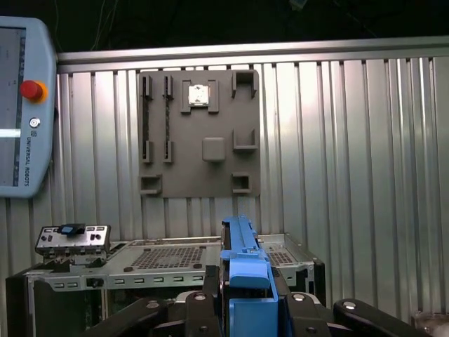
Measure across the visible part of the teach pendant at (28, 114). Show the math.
Real size ≈ 29.4 cm
Edge pixels: (28, 17), (28, 197)
Apparent size = 197 − 17 = 180 px
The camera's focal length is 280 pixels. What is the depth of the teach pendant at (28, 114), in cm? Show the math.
Depth = focal length × real size / apparent size = 280 × 29.4 / 180 = 45.7 cm
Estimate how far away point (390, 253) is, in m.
0.484
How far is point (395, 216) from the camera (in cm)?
48.5
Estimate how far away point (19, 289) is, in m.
0.309
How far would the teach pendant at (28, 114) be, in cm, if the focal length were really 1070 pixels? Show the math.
Depth = focal length × real size / apparent size = 1070 × 29.4 / 180 = 174.8 cm
